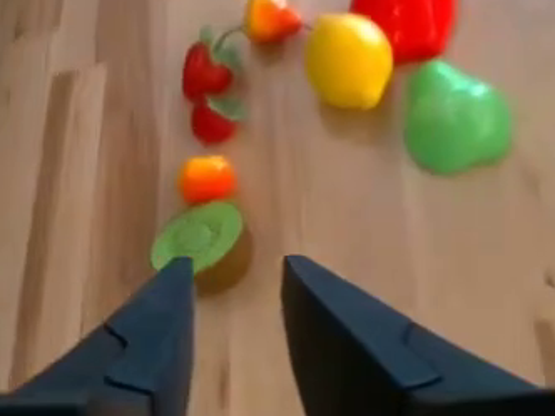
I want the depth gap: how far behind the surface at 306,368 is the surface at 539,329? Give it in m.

0.155

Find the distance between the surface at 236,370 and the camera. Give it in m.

0.268

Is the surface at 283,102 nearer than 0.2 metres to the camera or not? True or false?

False

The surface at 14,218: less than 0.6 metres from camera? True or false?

True

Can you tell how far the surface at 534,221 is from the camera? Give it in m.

0.265

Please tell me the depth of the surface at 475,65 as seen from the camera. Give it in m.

0.296

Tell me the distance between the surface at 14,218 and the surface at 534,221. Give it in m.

0.290

